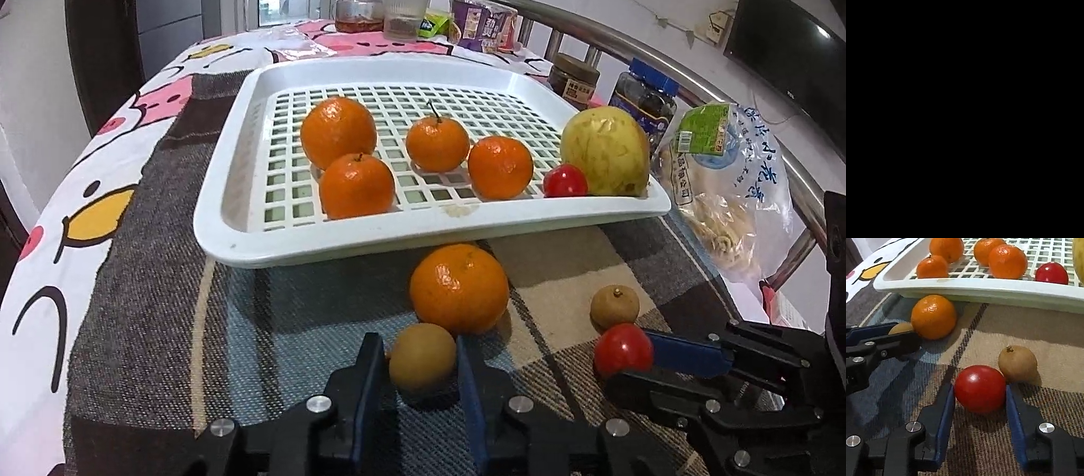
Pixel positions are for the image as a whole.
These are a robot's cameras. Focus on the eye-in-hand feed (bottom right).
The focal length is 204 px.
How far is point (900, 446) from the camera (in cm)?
6.4
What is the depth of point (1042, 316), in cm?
16.9
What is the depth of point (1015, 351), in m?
0.125
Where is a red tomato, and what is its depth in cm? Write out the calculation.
Location: (979, 389)
Edges: (980, 364), (980, 414)
Span in the image = 414 - 364 = 50 px
Real span: about 2.9 cm
Distance = focal length * real span / span in the image = 204 * 2.9 / 50 = 11.8 cm
